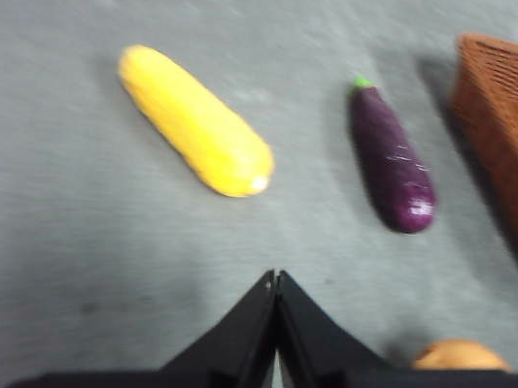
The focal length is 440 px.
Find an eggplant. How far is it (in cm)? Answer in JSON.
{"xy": [397, 178], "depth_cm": 33.4}
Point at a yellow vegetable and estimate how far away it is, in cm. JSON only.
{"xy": [222, 147], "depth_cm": 28.2}
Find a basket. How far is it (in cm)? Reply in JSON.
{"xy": [515, 101], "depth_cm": 50.6}
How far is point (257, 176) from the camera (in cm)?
28.7
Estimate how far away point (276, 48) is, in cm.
42.8
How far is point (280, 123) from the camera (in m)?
0.369
